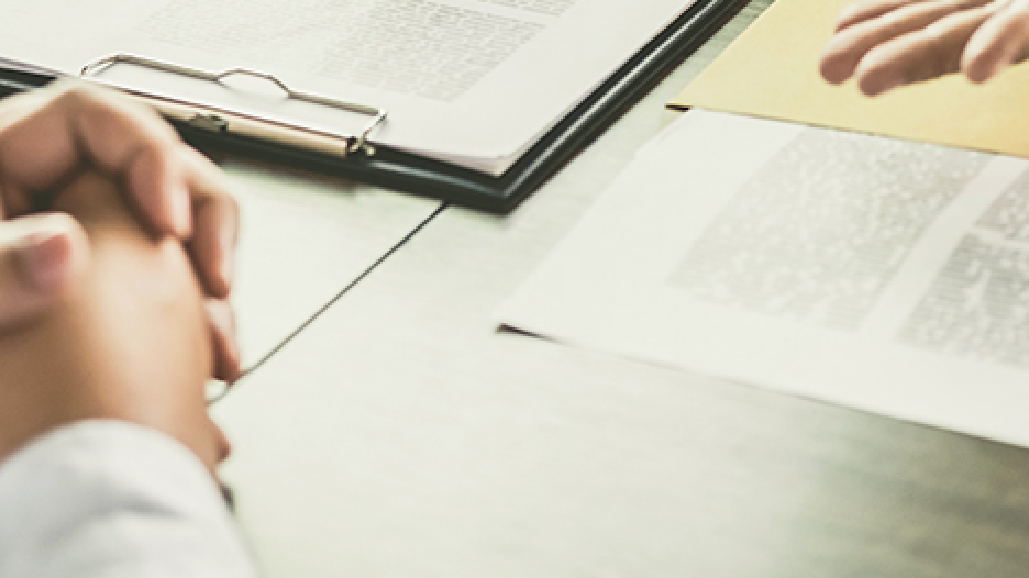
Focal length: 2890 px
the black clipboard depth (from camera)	85.3 centimetres
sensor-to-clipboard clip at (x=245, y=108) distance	87.0 centimetres
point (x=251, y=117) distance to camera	86.4 centimetres
